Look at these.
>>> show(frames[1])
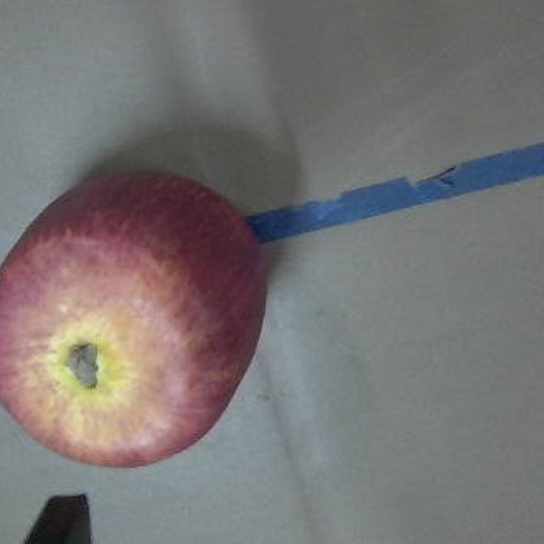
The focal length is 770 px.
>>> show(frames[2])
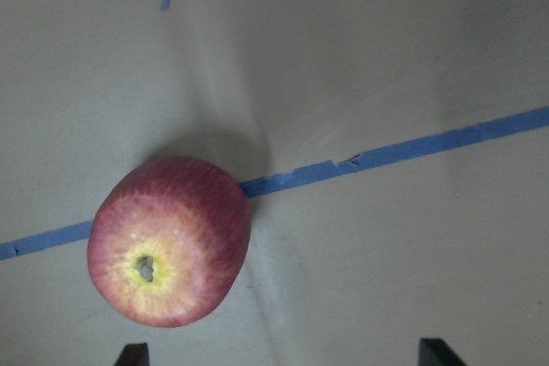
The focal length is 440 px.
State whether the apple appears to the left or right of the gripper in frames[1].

Left

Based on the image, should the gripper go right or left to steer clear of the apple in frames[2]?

Right

